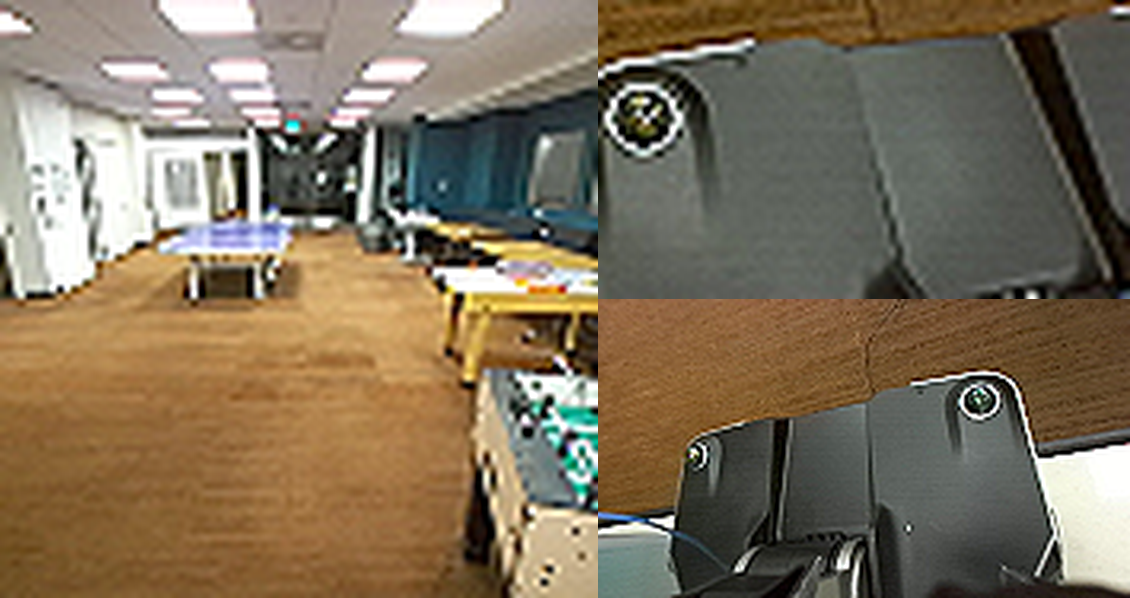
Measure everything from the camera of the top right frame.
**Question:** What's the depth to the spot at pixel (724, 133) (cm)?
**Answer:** 45.3 cm

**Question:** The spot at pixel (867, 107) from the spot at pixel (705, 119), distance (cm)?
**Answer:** 14.3 cm

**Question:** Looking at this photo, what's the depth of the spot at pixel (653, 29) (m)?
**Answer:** 0.721 m

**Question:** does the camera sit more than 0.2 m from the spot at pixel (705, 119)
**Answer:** yes

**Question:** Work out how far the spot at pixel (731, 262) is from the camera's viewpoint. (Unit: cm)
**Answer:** 42.3 cm

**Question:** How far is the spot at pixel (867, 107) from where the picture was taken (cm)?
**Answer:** 51.8 cm

